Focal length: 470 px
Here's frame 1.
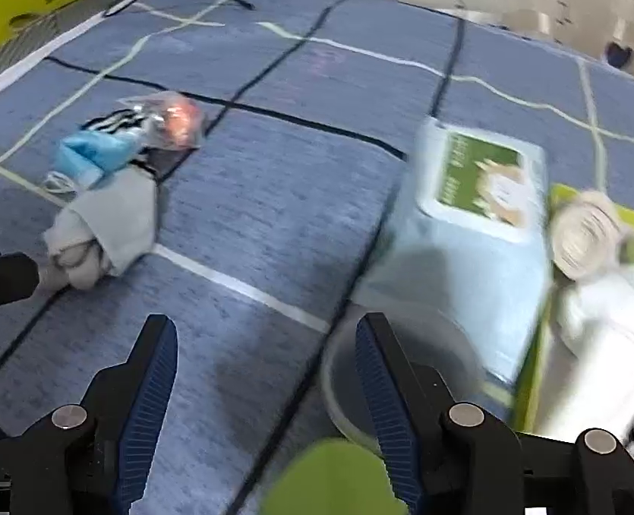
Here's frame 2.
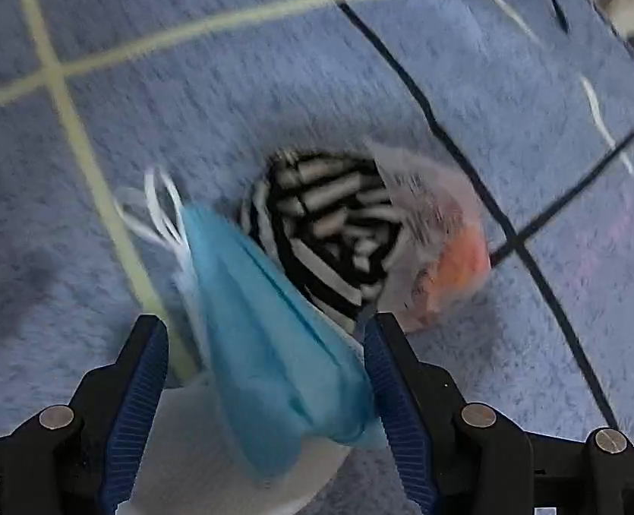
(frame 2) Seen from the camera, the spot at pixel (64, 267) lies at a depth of 150 mm.
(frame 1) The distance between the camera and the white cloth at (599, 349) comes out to 203 mm.
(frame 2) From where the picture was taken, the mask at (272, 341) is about 118 mm away.
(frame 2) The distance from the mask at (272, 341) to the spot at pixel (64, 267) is 86 mm.
